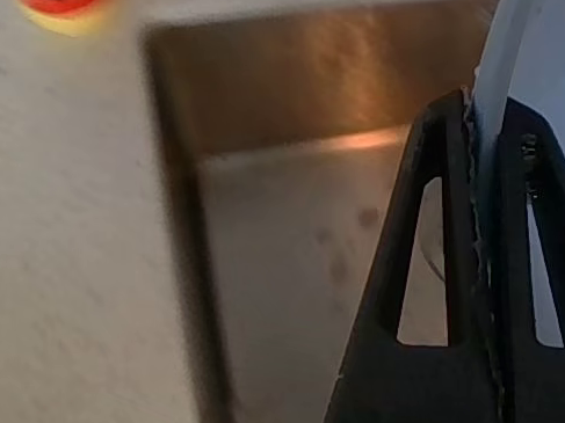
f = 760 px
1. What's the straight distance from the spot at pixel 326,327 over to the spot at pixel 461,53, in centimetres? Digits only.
24.0
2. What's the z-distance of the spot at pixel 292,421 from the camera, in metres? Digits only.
0.590
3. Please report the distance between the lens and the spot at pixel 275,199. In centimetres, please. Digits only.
64.2
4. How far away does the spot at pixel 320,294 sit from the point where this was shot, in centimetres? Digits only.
62.0
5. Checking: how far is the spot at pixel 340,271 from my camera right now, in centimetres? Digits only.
62.7
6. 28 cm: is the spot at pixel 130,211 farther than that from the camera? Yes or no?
yes
